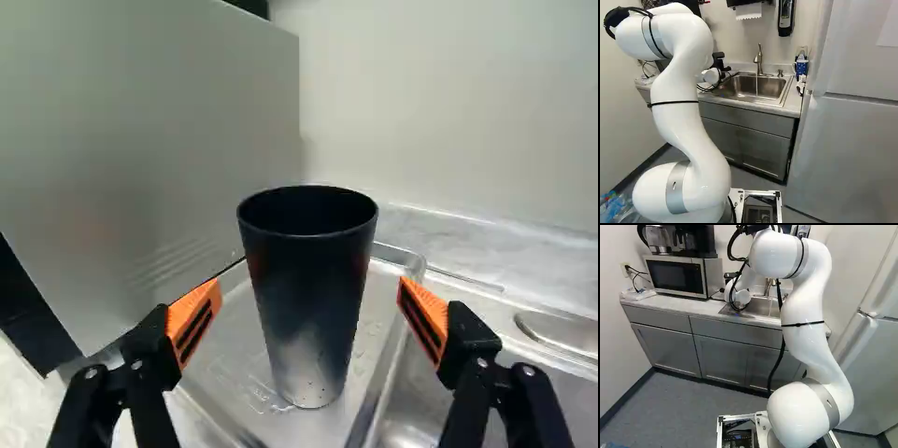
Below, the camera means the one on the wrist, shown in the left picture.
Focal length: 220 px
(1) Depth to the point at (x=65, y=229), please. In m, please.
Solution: 0.161
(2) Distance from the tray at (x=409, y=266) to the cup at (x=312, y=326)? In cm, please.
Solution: 27.1
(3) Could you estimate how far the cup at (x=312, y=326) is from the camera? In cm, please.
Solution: 13.5
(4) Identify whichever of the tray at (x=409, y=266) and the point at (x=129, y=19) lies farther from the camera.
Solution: tray at (x=409, y=266)
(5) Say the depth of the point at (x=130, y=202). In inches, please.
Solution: 7.6
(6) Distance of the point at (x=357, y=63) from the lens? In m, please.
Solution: 0.349
